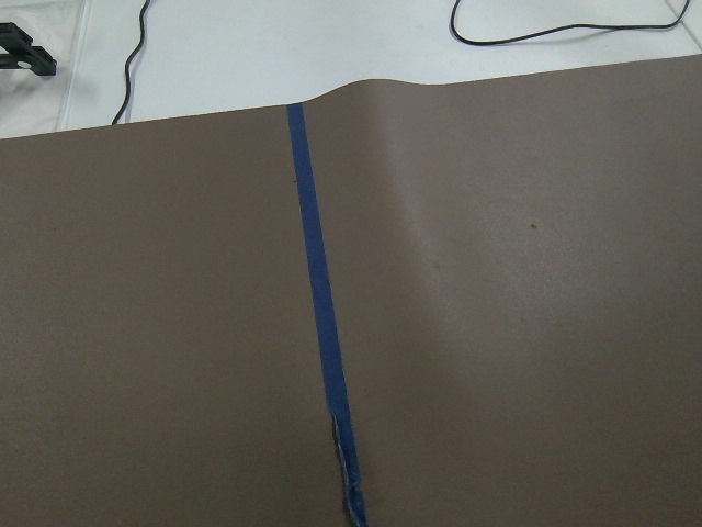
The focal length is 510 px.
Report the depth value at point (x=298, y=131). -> That's 32.1 centimetres.
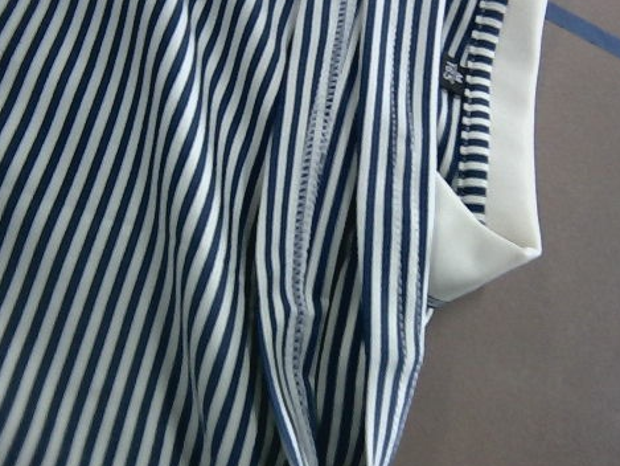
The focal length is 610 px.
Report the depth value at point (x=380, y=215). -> That's 20.6 centimetres.
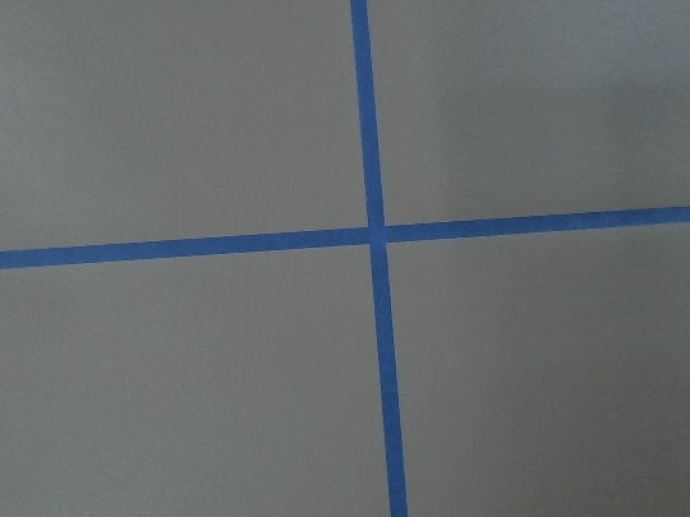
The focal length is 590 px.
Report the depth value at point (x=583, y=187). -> That's 36.6 centimetres.
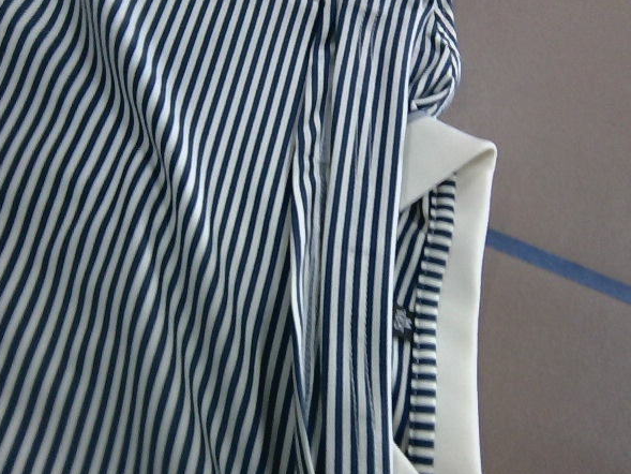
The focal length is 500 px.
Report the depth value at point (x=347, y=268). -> That's 21.1 centimetres.
